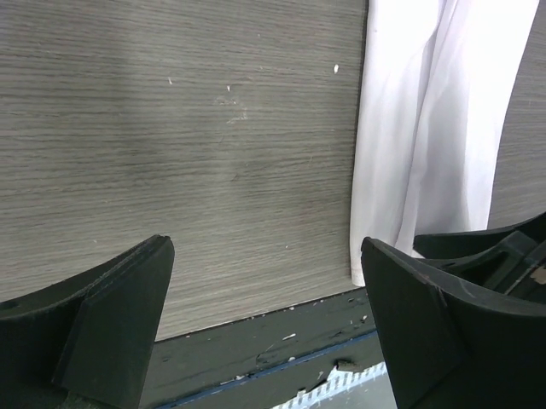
<question>Report the depth value at pixel column 190, row 331. Round it.</question>
<answer>approximately 0.25 m</answer>
<question>Need depth of pixel column 211, row 188 from the camera. Round it.</question>
<answer>approximately 0.22 m</answer>
<question>If I'm looking through this camera, how far away is pixel column 108, row 318? Round it.</question>
<answer>approximately 0.09 m</answer>
<question>Where along the depth axis is pixel column 395, row 205, counting from the camera? Round it.</question>
<answer>approximately 0.30 m</answer>
<question>Tell me if pixel column 486, row 382 is nearer to the camera than 0.14 m. Reply YES or NO.</question>
<answer>YES</answer>
<question>Checking: how far is pixel column 232, row 213 from my camera right now? Round it.</question>
<answer>approximately 0.23 m</answer>
<question>From the camera, how far is pixel column 174, row 353? Round it.</question>
<answer>approximately 0.24 m</answer>
